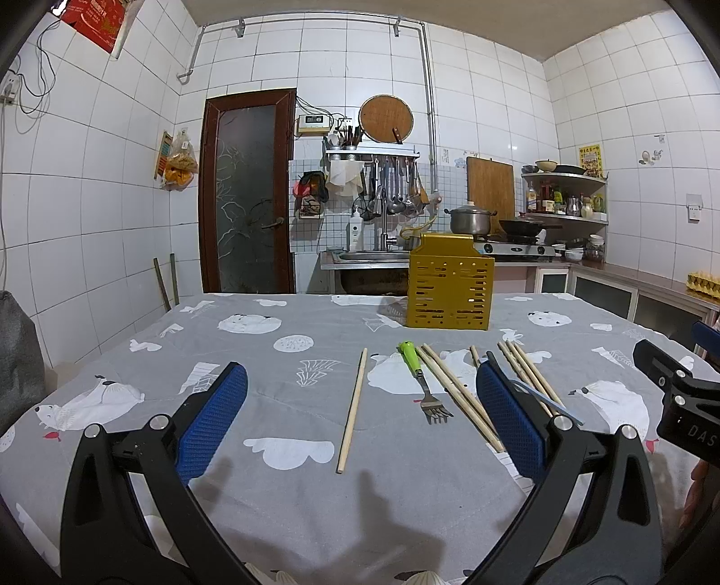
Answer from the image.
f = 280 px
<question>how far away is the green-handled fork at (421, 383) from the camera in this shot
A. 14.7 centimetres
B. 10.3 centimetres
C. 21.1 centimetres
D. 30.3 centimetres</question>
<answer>D.</answer>
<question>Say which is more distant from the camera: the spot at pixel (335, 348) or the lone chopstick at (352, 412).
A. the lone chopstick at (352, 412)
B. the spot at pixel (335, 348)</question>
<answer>B.</answer>
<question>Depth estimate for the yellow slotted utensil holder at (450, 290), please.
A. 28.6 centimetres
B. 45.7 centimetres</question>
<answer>B.</answer>
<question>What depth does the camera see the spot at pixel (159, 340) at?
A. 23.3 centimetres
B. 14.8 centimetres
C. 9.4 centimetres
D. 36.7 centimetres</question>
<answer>D.</answer>
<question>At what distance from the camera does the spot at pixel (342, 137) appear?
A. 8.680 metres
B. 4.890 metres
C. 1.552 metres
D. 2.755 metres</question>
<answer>C.</answer>
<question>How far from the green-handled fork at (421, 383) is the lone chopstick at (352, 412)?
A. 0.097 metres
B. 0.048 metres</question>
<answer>A.</answer>
